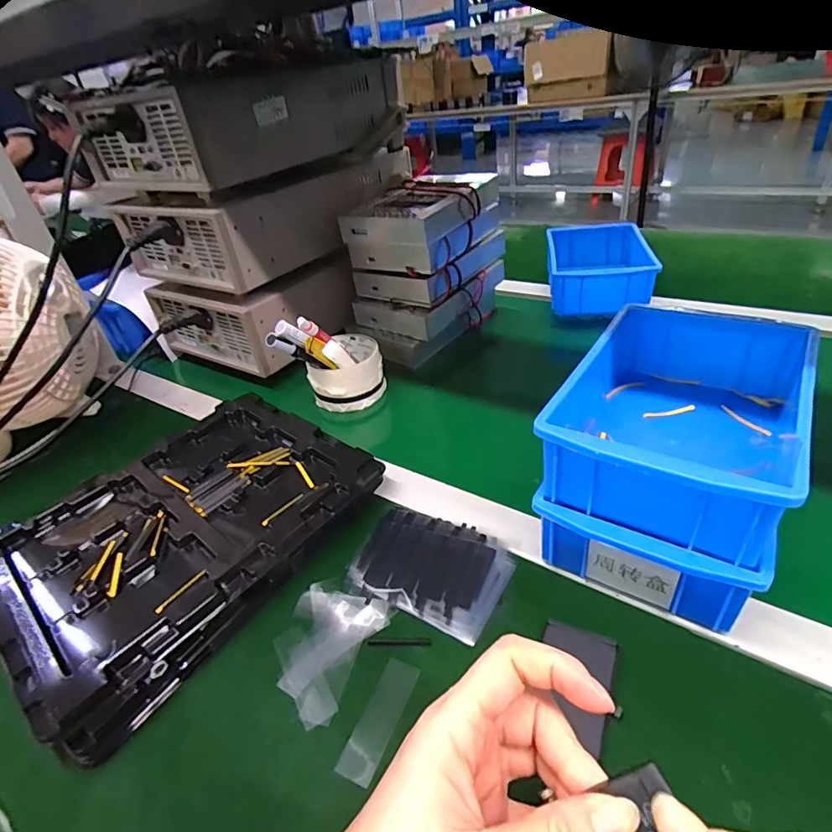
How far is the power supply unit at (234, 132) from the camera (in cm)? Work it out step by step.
Edges: (86, 154), (399, 102)
Physical size ≈ 38.5 cm
Size in pixels = √((399 − 86)² + (154 − 102)²) = 317 px
Focal length ≈ 490 px
Distance from the camera = focal length × physical size ÷ size in pixels = 490 × 38.5 ÷ 317 = 59.5 cm
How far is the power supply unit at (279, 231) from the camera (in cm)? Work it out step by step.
Edges: (119, 233), (411, 173)
Physical size ≈ 39.3 cm
Size in pixels = √((411 − 119)² + (233 − 173)²) = 298 px
Distance from the camera = focal length × physical size ÷ size in pixels = 490 × 39.3 ÷ 298 = 64.6 cm
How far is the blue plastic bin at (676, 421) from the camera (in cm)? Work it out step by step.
Edges: (533, 430), (812, 430)
Physical size ≈ 19.2 cm
Size in pixels = 812 − 533 = 279 px
Distance from the camera = focal length × physical size ÷ size in pixels = 490 × 19.2 ÷ 279 = 33.7 cm
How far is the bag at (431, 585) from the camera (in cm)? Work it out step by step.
Edges: (368, 536), (499, 601)
Physical size ≈ 10.9 cm
Size in pixels = √((499 − 368)² + (601 − 536)²) = 146 px
Distance from the camera = focal length × physical size ÷ size in pixels = 490 × 10.9 ÷ 146 = 36.6 cm
